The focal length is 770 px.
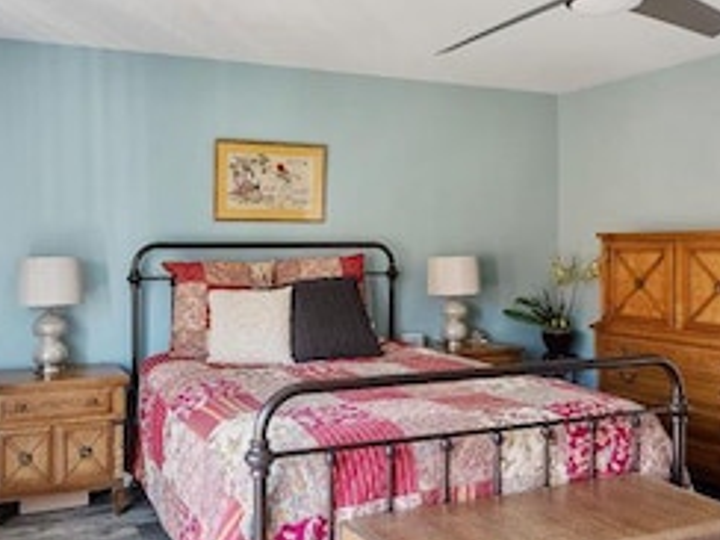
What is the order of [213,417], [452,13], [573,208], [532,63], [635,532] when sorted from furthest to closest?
[573,208], [532,63], [452,13], [213,417], [635,532]

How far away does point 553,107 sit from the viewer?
5748mm

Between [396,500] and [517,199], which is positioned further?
[517,199]

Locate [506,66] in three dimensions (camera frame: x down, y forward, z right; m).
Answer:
(-1.26, 4.84, 0.89)

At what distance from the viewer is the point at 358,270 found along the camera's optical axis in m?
4.58

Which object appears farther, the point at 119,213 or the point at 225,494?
the point at 119,213

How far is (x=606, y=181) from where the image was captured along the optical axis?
536cm

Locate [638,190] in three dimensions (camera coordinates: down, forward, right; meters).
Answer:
(-0.52, 5.11, 1.79)

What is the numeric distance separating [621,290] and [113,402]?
295cm

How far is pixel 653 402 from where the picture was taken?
14.1ft

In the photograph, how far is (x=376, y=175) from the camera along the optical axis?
5024mm

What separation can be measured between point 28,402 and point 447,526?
2.33 m

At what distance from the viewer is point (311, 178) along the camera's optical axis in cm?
479

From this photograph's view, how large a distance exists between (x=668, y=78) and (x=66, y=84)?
3.62m

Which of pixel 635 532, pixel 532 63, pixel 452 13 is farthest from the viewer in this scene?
pixel 532 63

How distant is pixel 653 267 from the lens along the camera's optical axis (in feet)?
14.5

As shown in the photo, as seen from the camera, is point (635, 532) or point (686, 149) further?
point (686, 149)

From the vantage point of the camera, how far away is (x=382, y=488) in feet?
7.77

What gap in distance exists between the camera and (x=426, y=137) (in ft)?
17.1

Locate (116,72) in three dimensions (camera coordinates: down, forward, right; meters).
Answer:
(-1.12, 4.25, -1.39)

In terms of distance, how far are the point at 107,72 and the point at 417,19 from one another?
1.75 metres

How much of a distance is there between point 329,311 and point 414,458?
5.49 ft

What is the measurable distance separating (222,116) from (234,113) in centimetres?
8
